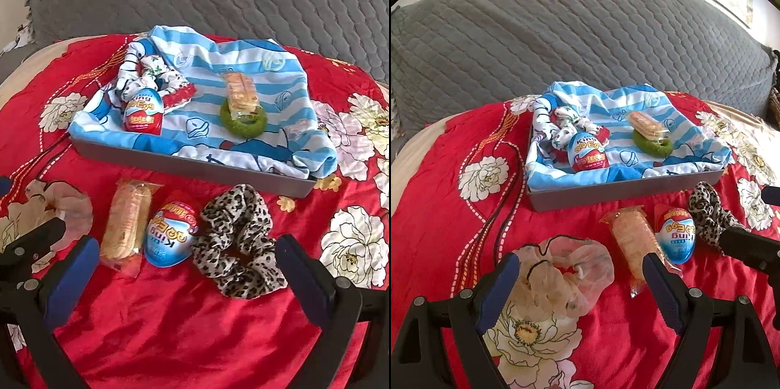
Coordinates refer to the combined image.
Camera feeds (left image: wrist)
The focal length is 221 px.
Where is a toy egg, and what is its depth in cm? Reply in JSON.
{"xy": [143, 114], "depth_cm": 27.6}
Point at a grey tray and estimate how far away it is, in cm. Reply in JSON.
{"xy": [191, 167], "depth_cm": 24.3}
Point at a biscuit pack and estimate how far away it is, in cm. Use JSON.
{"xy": [240, 93], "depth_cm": 28.6}
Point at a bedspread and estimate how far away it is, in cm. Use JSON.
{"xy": [191, 324], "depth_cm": 16.3}
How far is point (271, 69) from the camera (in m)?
0.33
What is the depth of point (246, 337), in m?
0.15
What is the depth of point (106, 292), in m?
0.18
